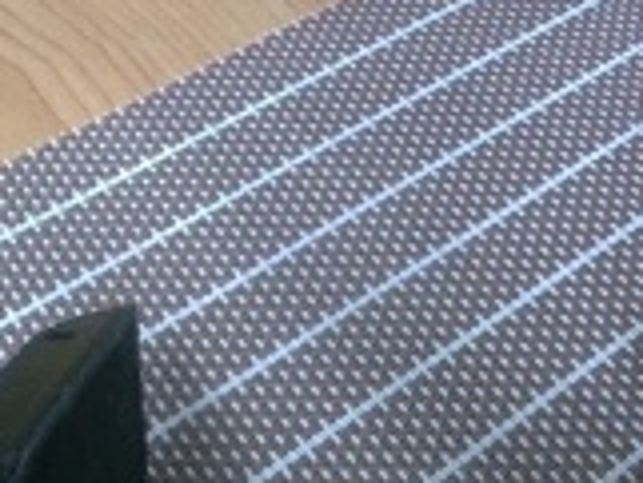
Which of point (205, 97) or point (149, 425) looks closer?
point (149, 425)

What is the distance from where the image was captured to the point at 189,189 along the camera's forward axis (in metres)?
0.130

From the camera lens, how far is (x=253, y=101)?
14.1 cm

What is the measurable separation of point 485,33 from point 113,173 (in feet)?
0.219

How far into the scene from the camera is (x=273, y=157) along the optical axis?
134 millimetres

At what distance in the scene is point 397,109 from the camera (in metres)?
0.141

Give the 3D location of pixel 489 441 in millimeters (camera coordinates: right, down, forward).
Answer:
(21, 25, 108)

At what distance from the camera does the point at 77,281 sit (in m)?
0.121

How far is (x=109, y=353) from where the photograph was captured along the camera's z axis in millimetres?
80

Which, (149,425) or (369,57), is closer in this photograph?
(149,425)

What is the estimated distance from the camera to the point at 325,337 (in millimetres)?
116

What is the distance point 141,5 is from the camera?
154mm

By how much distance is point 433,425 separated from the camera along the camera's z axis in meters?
0.109

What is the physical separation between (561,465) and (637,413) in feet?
0.043

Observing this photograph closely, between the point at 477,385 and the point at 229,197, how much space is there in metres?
0.046

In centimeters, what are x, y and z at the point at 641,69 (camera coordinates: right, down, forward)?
(5.3, -2.8, 14.7)

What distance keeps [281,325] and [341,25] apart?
2.35 inches

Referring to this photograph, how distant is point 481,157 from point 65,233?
63 millimetres

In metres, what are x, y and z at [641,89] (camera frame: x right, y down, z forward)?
(0.052, -0.024, 0.144)

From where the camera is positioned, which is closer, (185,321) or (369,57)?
(185,321)

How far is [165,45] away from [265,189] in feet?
0.115
